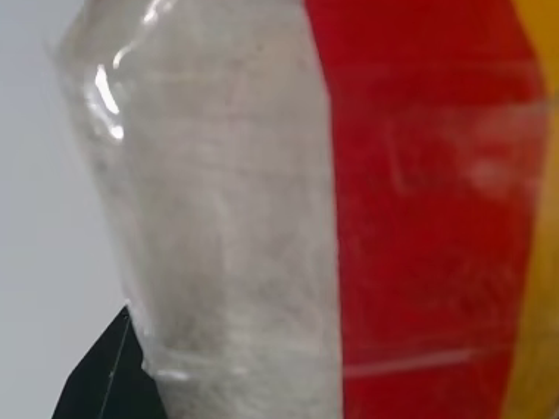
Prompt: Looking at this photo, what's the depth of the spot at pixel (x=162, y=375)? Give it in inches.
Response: 2.6 inches.

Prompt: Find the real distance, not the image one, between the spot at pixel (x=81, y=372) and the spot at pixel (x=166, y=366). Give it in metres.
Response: 0.010 metres

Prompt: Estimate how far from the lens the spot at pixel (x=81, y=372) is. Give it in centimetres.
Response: About 6.6 centimetres from the camera.

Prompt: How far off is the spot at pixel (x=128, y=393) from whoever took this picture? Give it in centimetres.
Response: Around 6.4 centimetres.

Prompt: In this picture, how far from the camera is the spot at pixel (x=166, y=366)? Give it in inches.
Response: Roughly 2.6 inches.

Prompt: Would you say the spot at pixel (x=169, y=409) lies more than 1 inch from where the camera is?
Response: yep

